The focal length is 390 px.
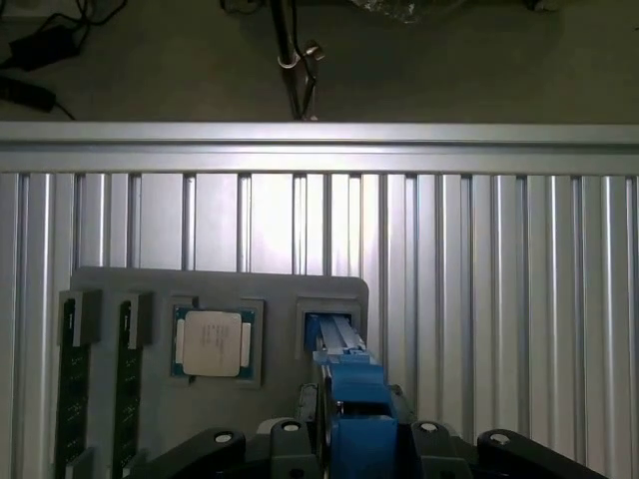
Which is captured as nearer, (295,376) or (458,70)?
(295,376)

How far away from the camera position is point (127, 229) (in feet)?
0.912

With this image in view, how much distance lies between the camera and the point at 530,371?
0.909 ft

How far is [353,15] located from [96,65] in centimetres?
74.6

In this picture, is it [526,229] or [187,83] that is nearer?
[526,229]

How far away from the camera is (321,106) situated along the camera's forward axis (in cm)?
108.6

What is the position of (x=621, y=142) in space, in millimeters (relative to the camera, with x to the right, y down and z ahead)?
(221, -74, 283)

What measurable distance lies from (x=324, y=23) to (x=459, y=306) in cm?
106.4

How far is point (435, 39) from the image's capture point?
1106 millimetres

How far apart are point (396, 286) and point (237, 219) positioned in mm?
123

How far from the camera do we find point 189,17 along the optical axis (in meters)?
1.123

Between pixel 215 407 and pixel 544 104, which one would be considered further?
pixel 544 104

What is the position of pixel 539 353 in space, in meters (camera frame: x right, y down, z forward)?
(0.158, 0.078, 0.278)

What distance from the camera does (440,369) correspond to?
0.907ft

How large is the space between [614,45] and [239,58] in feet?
3.553

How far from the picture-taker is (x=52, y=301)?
0.276 metres

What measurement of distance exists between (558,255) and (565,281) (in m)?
0.019

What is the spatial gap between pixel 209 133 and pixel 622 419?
35.9 cm

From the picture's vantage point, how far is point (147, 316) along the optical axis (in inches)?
10.34

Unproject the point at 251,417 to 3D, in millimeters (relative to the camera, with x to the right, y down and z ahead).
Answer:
(-46, 119, 267)

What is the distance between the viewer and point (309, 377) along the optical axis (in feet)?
0.878
